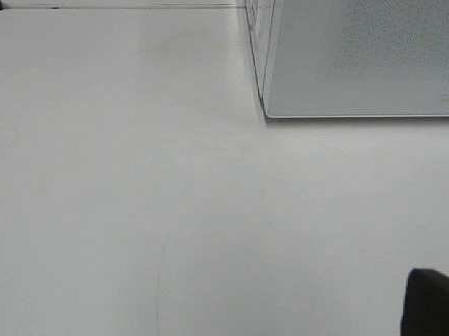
From where the fingers are now, what move reaches the microwave near [362, 33]? Give all three directions. (in m) Roughly is fine. Just the number. Use signs: + is right and up and forward.
[0.16, 0.03, 0.37]
